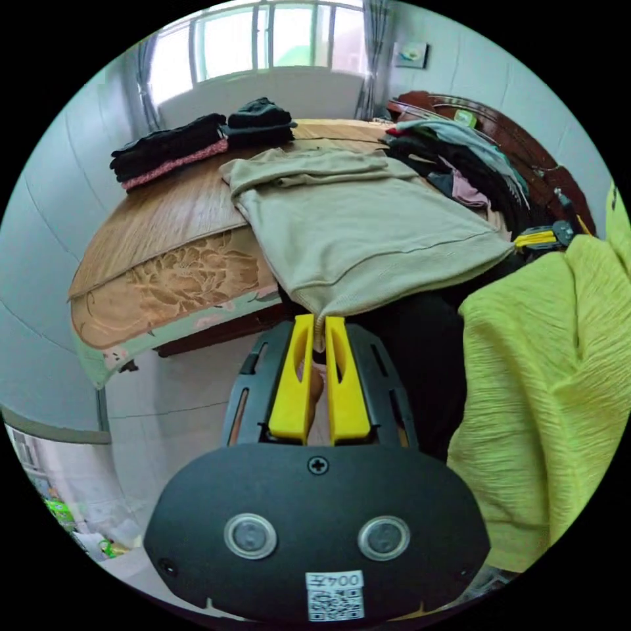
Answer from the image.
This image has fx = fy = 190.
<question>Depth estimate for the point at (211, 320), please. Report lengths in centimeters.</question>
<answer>Depth: 53.1 cm.</answer>
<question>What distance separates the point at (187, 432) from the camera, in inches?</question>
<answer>Roughly 27.0 in.</answer>
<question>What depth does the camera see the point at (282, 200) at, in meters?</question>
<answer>Estimated at 0.416 m.</answer>
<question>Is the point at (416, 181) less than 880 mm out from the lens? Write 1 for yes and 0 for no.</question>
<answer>1</answer>
